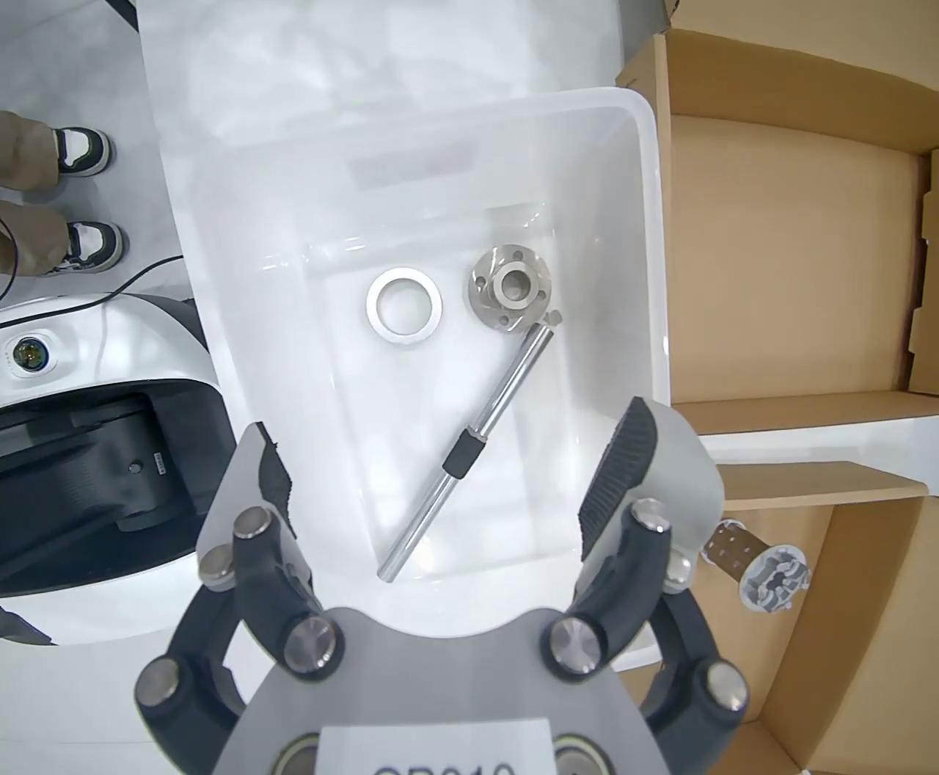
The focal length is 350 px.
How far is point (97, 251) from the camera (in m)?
0.760
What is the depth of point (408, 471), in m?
0.273
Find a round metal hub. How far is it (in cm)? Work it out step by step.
Position in the image: (510, 283)
Endpoints: (468, 297), (550, 277)
Apparent size = sqrt((550 - 468)^2 + (297 - 277)^2) = 84 px
True size ≈ 5.9 cm
Depth = focal length * true size / apparent size = 350 * 5.9 / 84 = 24.6 cm
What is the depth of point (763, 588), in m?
0.246
